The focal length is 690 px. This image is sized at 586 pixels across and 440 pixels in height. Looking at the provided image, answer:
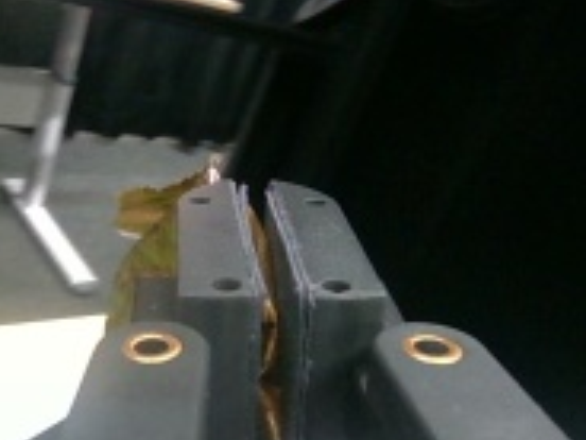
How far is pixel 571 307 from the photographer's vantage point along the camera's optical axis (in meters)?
1.096

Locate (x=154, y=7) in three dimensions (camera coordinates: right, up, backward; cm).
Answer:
(-23.2, 35.0, -114.8)

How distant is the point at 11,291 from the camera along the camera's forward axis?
1.472 meters

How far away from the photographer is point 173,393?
6.6cm

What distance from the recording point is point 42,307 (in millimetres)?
1473

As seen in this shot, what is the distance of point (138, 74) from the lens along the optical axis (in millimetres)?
2232

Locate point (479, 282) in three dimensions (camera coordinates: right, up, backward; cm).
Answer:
(30.8, -10.7, -120.5)

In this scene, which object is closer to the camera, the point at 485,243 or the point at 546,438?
the point at 546,438

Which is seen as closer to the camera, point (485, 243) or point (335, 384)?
point (335, 384)

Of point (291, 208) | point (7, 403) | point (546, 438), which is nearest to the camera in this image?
point (546, 438)

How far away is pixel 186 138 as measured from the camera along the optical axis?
2.491m

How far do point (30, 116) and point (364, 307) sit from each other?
181.2cm

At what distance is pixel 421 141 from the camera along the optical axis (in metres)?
1.308

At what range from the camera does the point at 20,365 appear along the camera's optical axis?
40.6cm

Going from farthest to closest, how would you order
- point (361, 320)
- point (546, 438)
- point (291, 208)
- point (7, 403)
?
point (7, 403) → point (291, 208) → point (361, 320) → point (546, 438)

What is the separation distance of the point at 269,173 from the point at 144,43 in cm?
100.0

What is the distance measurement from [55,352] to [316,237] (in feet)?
1.231

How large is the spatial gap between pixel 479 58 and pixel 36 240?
43.40 inches

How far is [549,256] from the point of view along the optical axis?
44.58 inches

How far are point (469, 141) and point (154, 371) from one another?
1226mm

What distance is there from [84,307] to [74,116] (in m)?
0.874

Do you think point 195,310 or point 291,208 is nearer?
point 195,310

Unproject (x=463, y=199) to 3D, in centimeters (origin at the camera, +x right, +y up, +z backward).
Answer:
(28.9, 3.3, -124.5)
